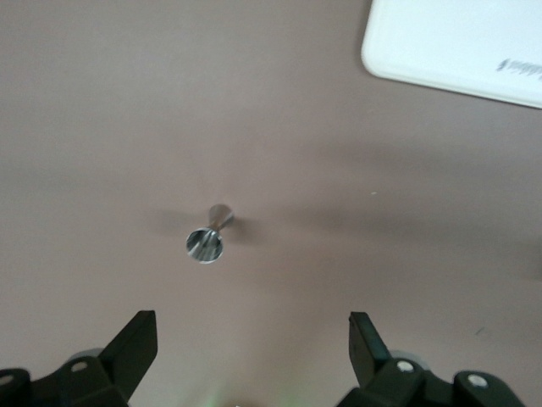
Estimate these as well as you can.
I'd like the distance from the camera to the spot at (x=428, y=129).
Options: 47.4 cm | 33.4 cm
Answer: 47.4 cm
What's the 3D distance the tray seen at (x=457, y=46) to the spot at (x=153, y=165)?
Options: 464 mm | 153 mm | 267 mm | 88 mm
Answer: 464 mm
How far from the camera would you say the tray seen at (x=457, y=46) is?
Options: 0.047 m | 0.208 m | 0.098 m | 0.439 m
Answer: 0.439 m
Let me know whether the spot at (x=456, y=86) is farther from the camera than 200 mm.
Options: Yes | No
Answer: Yes
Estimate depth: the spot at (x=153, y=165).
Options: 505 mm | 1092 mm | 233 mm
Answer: 505 mm
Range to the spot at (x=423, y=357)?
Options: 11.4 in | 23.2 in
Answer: 23.2 in
